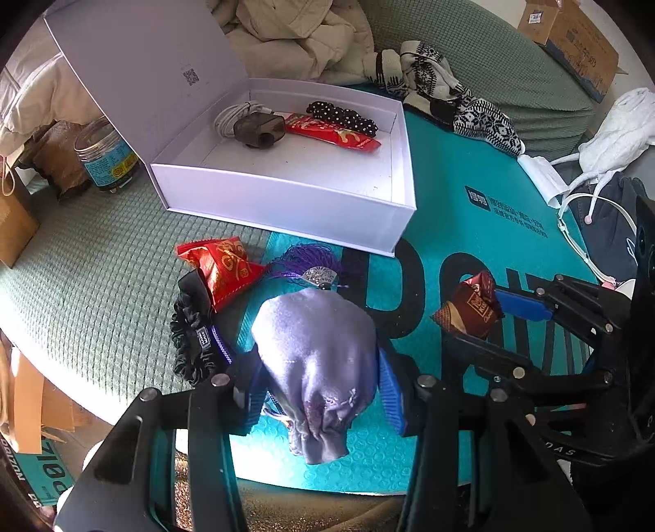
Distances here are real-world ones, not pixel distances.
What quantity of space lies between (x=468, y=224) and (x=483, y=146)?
0.34 meters

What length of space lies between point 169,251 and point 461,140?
59.0cm

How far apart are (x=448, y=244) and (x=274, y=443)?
280 millimetres

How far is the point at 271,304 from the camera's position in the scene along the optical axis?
115mm

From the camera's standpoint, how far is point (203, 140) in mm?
271

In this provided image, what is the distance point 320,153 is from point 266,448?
1.105 feet

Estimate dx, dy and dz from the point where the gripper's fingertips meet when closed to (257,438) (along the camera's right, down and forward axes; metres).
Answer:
(-0.050, 0.097, 0.022)

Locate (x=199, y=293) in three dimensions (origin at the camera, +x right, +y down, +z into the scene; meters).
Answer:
(-0.099, 0.023, 0.184)

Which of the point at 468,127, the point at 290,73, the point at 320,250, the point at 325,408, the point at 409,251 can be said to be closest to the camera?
the point at 325,408

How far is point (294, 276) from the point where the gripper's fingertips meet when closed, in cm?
9.0

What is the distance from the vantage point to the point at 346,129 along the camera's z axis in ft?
1.11

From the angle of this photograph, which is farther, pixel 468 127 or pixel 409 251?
pixel 468 127

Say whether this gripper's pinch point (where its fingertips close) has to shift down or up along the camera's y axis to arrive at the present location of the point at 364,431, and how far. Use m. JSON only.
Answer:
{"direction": "down", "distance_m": 0.097}

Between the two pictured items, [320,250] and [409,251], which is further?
[409,251]

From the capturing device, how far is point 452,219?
0.31 metres

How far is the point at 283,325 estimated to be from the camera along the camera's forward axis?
0.343ft

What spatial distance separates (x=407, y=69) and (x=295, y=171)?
1.580 feet

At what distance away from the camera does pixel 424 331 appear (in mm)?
222

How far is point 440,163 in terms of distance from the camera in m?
0.38

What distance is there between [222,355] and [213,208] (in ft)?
0.48

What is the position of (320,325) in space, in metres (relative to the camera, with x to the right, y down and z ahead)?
(-0.001, 0.026, 0.107)

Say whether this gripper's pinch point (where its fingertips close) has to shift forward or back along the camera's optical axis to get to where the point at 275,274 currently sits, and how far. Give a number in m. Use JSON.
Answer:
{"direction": "forward", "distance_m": 0.089}

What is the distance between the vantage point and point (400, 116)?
0.31 meters

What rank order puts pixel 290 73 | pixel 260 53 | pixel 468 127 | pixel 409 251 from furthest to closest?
pixel 468 127
pixel 290 73
pixel 260 53
pixel 409 251

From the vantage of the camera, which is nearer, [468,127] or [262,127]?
[262,127]

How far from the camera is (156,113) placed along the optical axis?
18.7cm

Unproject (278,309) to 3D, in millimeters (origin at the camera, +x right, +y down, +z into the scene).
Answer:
(-20, 20, 111)
